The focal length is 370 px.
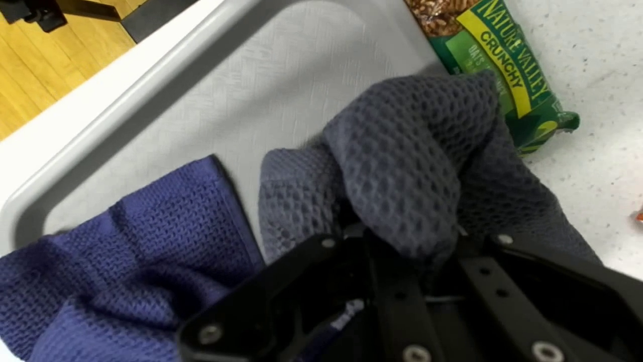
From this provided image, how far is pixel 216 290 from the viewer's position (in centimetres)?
22.7

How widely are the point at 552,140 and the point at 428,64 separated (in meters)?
0.104

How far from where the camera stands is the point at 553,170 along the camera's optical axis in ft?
0.799

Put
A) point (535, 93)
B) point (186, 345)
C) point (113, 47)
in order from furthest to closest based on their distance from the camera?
point (113, 47), point (535, 93), point (186, 345)

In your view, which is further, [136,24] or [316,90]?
[136,24]

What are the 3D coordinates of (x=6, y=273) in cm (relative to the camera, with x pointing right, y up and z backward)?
(-19.3, -5.9, -22.3)

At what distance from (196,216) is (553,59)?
24.0cm

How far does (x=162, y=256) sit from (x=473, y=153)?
20.5 cm

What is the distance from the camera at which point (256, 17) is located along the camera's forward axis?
0.653 ft

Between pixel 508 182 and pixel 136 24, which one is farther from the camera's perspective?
pixel 136 24

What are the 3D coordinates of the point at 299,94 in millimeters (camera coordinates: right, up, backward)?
(-16, 50, -221)

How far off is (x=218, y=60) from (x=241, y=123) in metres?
0.039

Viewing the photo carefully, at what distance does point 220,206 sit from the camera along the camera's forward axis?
0.781 feet

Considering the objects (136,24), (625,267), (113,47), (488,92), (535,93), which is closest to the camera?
(488,92)

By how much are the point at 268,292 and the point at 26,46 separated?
1309mm

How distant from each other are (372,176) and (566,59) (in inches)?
7.06

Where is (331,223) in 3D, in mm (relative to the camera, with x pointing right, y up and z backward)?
(3, -17, -133)

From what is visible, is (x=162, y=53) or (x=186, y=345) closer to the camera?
(x=186, y=345)

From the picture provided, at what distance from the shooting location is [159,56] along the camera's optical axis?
213mm

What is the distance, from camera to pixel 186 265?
243 mm

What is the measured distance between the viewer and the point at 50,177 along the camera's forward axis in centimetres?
22.1

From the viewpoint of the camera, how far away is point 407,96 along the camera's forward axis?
12.8cm

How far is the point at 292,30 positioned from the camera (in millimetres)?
209
